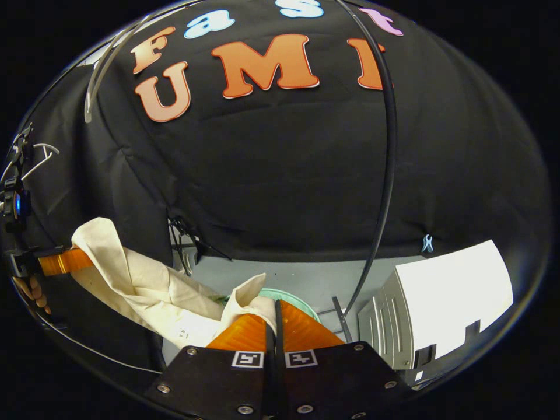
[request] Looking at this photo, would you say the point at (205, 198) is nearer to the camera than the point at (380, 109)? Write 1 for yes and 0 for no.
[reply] 0
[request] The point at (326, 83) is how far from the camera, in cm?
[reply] 53.7
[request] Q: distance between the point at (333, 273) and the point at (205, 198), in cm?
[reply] 93.0
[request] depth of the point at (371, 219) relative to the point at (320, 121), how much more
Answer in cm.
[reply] 29.4
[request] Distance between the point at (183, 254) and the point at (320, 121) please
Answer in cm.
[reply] 130.6
